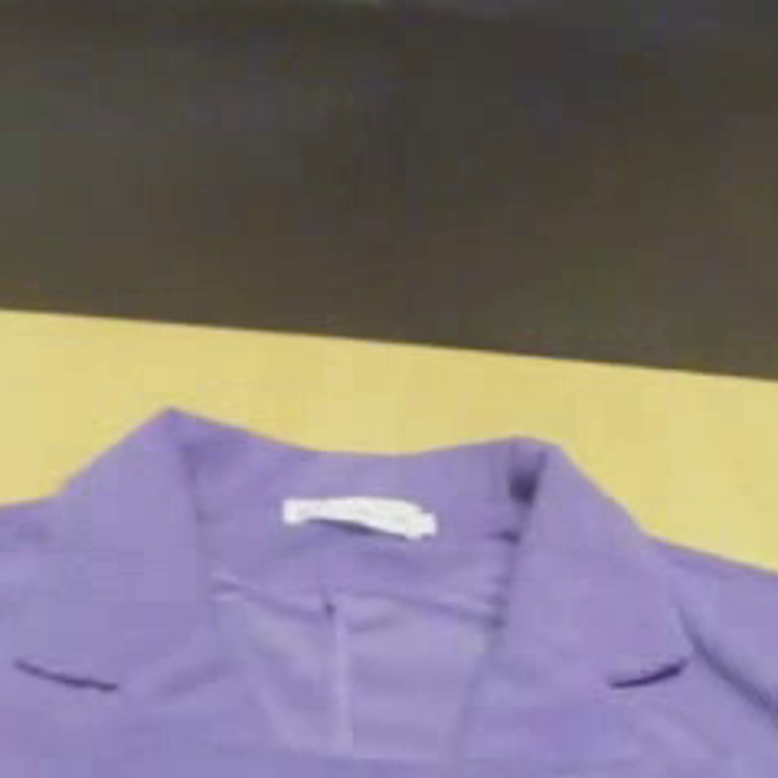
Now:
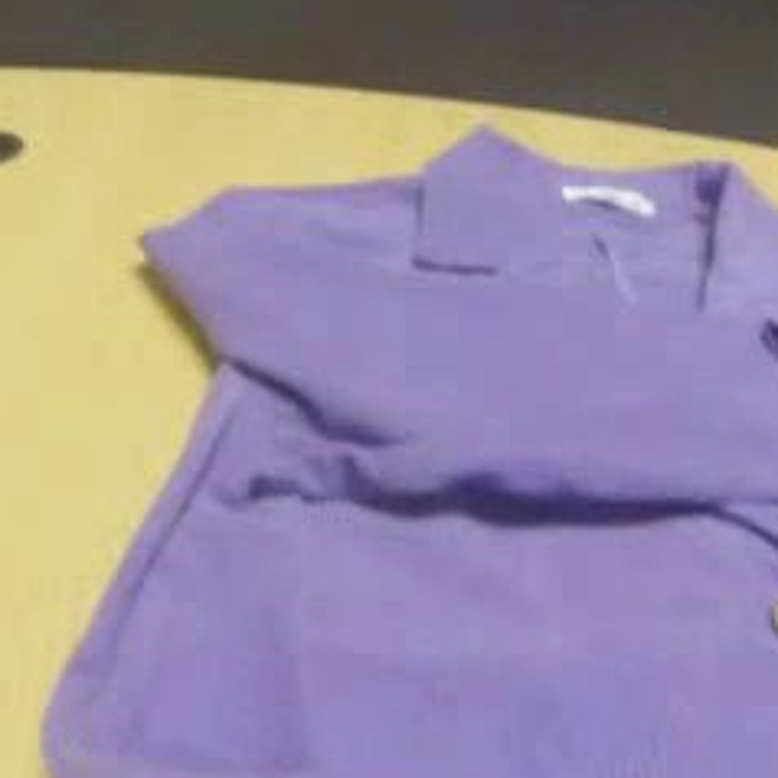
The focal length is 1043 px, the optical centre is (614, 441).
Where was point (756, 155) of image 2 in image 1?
[635, 390]
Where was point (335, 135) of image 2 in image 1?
[39, 389]
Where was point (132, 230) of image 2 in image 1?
out of view
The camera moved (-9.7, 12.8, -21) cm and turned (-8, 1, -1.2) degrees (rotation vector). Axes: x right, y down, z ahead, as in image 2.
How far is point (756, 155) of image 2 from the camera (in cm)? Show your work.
Same point in image 1: (635, 390)
Lens distortion: too large to triangulate
Estimated depth ≈ 71.6 cm
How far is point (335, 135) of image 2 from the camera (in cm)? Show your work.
Same point in image 1: (39, 389)
Lens distortion: too large to triangulate
Estimated depth ≈ 61.8 cm
